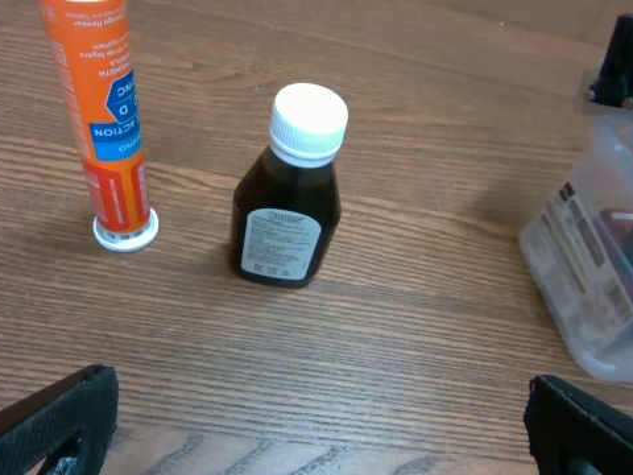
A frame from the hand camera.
Prompt: in this photo, which way does the orange tube seen at 86,24 have to slide to end up at the white cap seen at 309,120: right or left?
Response: right

Prompt: Direction in the image for moving the orange tube seen at 86,24 to the white cap seen at 309,120? Answer up or down.
Response: down

